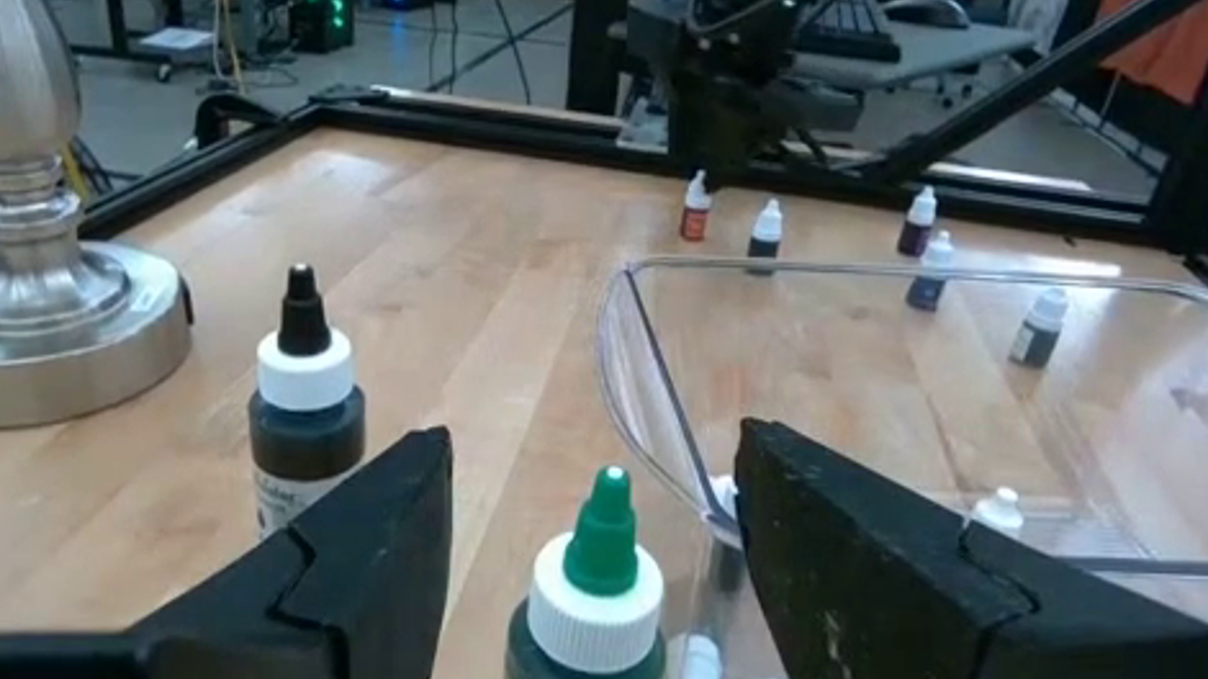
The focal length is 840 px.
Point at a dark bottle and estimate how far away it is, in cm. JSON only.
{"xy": [307, 407], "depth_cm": 24.2}
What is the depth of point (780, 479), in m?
0.090
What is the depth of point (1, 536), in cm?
29.7
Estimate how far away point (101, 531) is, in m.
0.303
